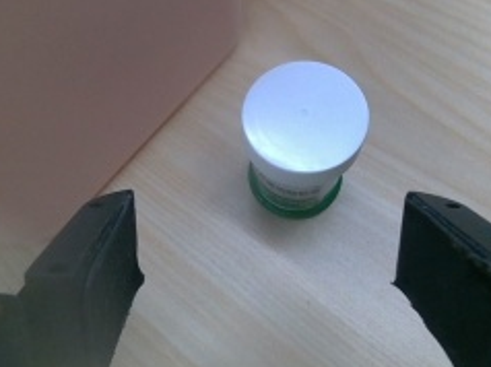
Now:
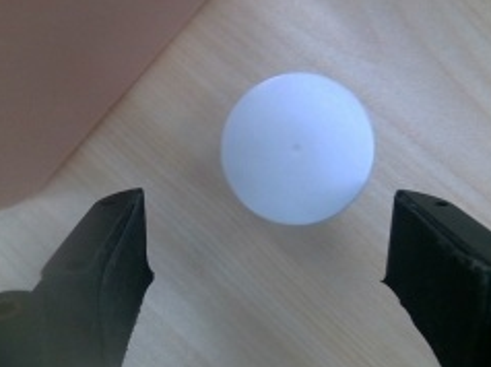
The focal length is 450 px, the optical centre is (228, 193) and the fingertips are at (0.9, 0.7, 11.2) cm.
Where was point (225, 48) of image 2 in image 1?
[233, 103]
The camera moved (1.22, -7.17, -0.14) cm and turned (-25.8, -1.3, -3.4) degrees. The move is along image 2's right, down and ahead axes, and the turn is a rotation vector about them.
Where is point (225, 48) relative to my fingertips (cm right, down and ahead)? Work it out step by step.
Same point in image 1: (233, 103)
Lens distortion: small
Corrected for the turn = (233, 103) rotated by (25.8, 1.3, 3.4) degrees = (259, -147)
Disparity in y = -147 - 48 = -195 px
Pixels from centre = -147 - 193 = -340 px
Depth = (focal length · move down - pixels from centre · move ahead) / disparity = (450 · (-7.17) - (-340) · (-0.14)) / (-195) = (-3226.5 - 47.6) / (-195) = -3274.1 / (-195) = 16.8 cm
Right of the camera = (x - centre x) · depth / focal length = (225 - 228) · 16.8 / 450 = -0.1 cm
Down from the camera = (y - centre y) · depth / focal length = (48 - 193) · 16.8 / 450 = -5.4 cm
From the fingertips = (right, down, depth) - fingertips = (-0.1, -5.4, 16.8) - (0.9, 0.7, 11.2) = (-1.0, -6.1, 5.6) cm
If I closed now, would that point be between the fingertips? no
